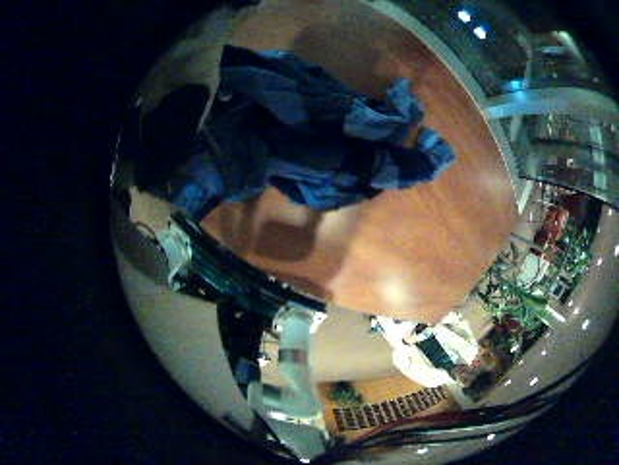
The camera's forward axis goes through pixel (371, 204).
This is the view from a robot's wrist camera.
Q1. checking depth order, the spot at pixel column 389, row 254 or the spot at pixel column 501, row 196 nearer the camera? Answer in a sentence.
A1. Between the spot at pixel column 501, row 196 and the spot at pixel column 389, row 254, the nearer to the camera turns out to be the spot at pixel column 389, row 254.

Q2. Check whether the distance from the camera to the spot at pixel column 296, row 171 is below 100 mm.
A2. nope

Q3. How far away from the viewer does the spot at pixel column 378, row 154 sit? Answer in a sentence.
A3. The spot at pixel column 378, row 154 is at a depth of 213 mm.

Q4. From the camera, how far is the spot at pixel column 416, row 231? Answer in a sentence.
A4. From the look of it, the spot at pixel column 416, row 231 is 312 mm from the camera.

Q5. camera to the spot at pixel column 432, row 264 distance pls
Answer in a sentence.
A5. The spot at pixel column 432, row 264 has a depth from the camera of 356 mm.

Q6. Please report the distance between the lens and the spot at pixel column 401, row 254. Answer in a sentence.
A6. The picture puts the spot at pixel column 401, row 254 at a depth of 318 mm.

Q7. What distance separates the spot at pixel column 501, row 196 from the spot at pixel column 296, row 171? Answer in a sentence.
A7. In the real scene, the spot at pixel column 501, row 196 and the spot at pixel column 296, row 171 are separated by 573 mm, point to point.

